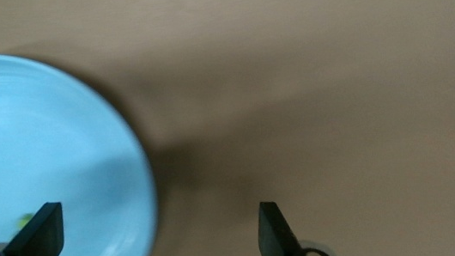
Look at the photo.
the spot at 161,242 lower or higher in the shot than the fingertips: lower
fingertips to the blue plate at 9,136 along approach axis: 6.2 centimetres
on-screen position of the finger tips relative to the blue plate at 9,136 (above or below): below
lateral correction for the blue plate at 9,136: left
